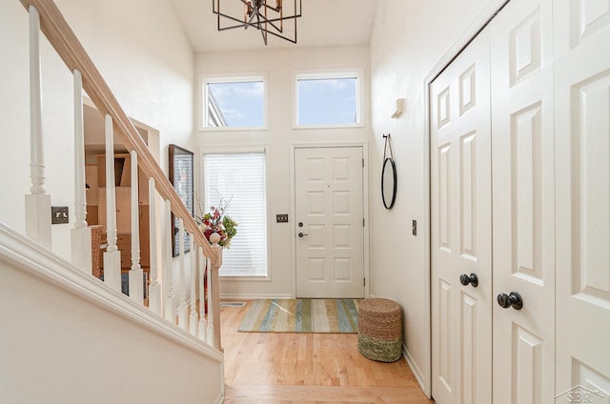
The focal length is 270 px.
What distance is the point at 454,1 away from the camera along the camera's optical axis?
1.47m

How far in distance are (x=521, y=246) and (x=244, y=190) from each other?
3210mm

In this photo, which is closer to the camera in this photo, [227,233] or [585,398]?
[585,398]

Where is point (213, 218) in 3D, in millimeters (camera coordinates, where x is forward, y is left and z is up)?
(3135, 1041, -191)

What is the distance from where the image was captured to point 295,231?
3.70 m

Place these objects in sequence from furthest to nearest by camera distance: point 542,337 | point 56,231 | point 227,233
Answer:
point 227,233
point 56,231
point 542,337

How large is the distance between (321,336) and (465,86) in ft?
7.86

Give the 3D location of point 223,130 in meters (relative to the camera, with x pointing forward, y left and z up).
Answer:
(3.71, 1.10, 0.97)

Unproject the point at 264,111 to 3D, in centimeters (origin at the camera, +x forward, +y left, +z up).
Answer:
(371, 55, 123)

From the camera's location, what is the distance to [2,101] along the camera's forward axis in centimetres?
141

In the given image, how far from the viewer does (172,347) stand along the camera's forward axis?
4.08 feet

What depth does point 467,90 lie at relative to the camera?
139 centimetres

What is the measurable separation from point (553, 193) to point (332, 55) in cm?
340

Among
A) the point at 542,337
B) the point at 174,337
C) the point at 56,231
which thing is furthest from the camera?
the point at 56,231

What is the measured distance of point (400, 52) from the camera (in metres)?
2.37

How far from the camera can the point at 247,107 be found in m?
3.78

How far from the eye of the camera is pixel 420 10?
192cm

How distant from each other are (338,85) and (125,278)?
358cm

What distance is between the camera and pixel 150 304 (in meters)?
1.13

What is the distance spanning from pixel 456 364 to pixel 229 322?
2.29m

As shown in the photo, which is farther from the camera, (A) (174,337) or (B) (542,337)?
(A) (174,337)

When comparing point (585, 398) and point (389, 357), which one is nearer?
point (585, 398)

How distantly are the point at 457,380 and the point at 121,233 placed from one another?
162 inches
